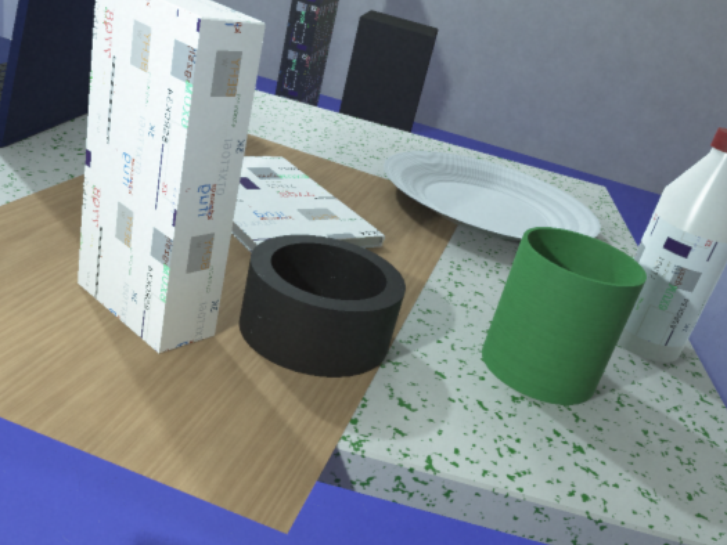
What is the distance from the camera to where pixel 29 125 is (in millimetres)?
657

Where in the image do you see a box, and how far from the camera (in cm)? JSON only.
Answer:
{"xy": [164, 154], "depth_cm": 37.7}

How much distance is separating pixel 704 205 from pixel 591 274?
96 millimetres

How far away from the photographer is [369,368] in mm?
452

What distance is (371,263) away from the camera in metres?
0.485

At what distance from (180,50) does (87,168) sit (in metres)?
0.118

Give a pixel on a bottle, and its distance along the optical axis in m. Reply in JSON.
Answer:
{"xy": [688, 246], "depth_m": 0.518}

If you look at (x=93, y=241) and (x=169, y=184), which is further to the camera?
(x=93, y=241)

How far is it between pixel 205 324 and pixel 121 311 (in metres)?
0.052

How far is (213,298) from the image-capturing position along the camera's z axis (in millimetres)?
432

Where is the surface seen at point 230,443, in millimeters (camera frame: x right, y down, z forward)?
(-68, 88, 366)

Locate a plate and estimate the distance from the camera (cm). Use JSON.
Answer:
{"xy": [486, 195], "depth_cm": 82.4}

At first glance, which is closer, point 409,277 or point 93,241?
point 93,241

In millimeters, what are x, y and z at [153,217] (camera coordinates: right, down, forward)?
(-115, -30, 395)

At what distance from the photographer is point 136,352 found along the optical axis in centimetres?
41.7

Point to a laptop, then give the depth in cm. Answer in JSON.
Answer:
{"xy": [42, 44], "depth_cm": 61.8}

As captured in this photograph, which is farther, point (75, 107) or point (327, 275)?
point (75, 107)

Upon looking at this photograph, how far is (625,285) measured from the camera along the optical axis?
43.5 centimetres

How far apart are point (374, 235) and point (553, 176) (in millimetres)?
460

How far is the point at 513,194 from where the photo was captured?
846mm

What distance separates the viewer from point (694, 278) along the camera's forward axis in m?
0.526
